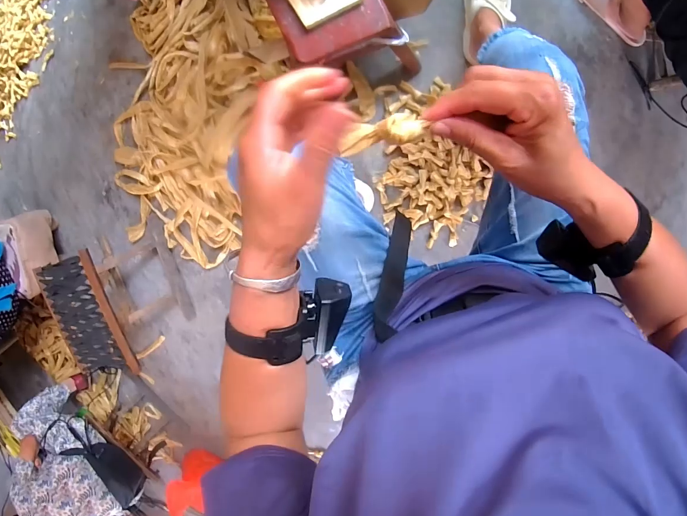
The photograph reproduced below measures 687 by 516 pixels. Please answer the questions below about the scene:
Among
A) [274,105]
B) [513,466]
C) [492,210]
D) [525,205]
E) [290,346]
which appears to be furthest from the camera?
[492,210]

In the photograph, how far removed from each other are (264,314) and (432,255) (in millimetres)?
696

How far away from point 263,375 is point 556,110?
287mm

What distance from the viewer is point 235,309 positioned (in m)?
0.26

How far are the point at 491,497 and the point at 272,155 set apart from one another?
0.23 metres

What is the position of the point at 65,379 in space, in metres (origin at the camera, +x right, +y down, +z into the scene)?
(-1.285, 0.575, 1.235)

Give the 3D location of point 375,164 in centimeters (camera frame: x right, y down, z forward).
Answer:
(7.6, -21.7, 82.0)

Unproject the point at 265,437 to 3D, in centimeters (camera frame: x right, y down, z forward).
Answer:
(-7.1, 16.5, 29.7)

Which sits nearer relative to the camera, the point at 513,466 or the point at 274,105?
the point at 513,466

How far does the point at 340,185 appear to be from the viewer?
410 millimetres

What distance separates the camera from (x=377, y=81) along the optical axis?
750mm

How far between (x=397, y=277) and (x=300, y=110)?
0.27m

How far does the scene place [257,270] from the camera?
0.795ft

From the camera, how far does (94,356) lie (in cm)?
76.1

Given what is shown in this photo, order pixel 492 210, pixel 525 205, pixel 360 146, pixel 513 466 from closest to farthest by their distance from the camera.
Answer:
pixel 513 466
pixel 360 146
pixel 525 205
pixel 492 210

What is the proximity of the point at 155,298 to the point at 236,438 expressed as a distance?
0.90m

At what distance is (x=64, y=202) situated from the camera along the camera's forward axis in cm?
100.1

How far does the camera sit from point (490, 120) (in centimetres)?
21.5

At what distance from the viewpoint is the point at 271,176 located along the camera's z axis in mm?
213

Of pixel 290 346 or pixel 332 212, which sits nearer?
pixel 290 346

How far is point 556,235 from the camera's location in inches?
10.86

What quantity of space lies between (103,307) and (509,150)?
0.82 metres
